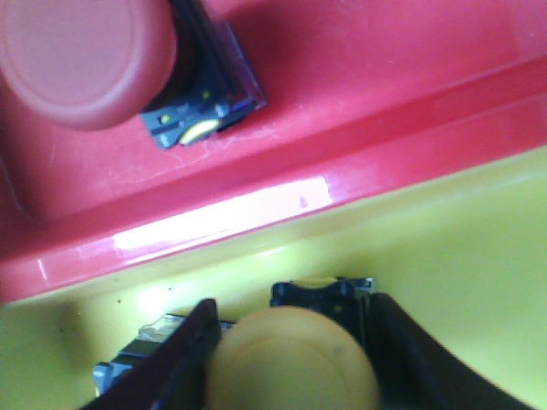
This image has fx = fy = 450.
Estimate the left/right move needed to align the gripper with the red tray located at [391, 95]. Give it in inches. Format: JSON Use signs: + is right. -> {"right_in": 1.2}
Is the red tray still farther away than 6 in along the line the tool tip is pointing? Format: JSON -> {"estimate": false}
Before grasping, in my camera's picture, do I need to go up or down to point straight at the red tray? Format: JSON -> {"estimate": "up"}
